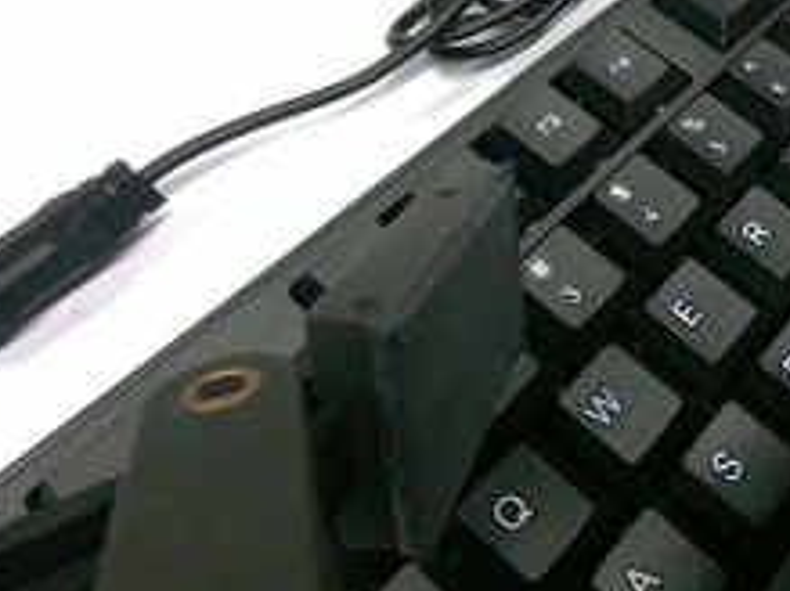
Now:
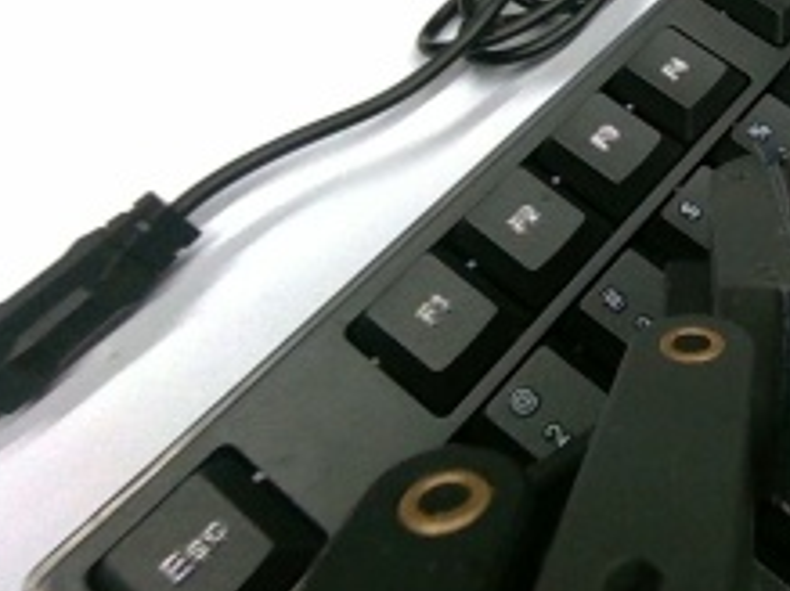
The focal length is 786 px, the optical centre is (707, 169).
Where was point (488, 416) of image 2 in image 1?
hidden
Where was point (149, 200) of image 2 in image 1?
[118, 166]
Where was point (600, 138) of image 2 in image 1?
[543, 125]
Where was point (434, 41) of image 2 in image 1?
[401, 36]
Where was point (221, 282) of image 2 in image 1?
[182, 248]
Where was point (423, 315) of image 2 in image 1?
hidden
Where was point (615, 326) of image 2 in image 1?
[540, 292]
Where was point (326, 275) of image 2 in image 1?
[282, 246]
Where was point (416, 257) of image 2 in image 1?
[362, 224]
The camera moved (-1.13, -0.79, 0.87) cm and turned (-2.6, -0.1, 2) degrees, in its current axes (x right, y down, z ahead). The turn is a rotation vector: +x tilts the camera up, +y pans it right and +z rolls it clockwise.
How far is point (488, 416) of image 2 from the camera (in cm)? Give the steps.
In image 1: hidden, so can't triangulate
Estimated depth ~ 10.3 cm
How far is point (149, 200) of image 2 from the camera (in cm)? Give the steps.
In image 1: (118, 166)
Lens distortion: small
Without the rotation = (118, 166) rotated by (2.6, 0.1, -2) degrees = (119, 151)
Parallax in y = 151 - 200 = -49 px
Pixels from centre = 151 - 169 = -18 px
Depth = (focal length * move down - pixels from centre * move ahead) / parallax = (786 * (-0.79) - (-18) * 0.87) / (-49) = (-620.94 - (-15.66)) / (-49) = -605.28 / (-49) = 12.4 cm
